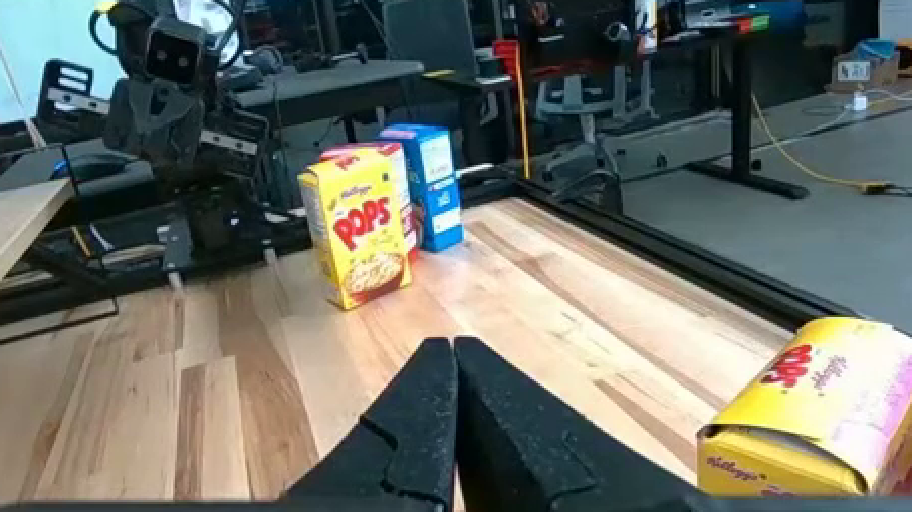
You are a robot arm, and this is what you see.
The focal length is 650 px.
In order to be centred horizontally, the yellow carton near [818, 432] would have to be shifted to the left.
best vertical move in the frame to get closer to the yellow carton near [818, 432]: down
